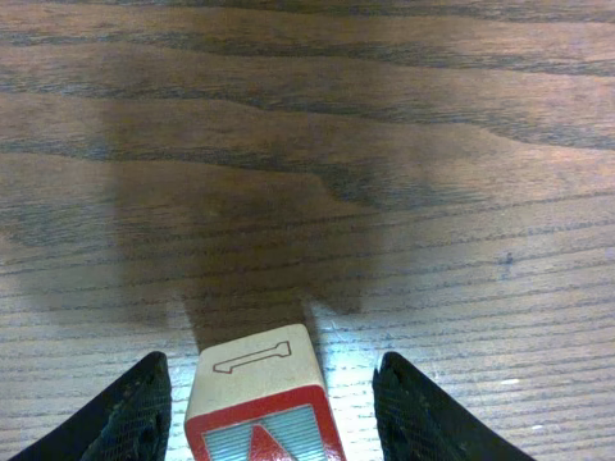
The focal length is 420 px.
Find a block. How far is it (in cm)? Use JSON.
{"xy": [259, 411], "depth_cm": 7.9}
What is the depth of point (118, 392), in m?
0.073
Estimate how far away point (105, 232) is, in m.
0.102
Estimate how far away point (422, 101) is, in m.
0.100
